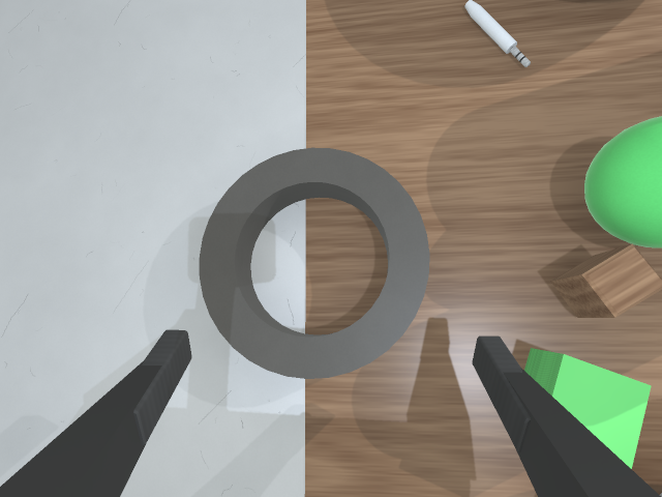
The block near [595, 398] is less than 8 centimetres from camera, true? no
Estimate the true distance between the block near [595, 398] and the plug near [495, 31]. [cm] about 19.2 centimetres
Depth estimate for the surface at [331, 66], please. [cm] about 22.3 centimetres
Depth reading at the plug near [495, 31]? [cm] about 20.7 centimetres
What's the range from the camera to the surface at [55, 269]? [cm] about 22.0 centimetres
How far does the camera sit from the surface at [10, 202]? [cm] about 23.3 centimetres
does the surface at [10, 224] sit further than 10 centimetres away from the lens yes
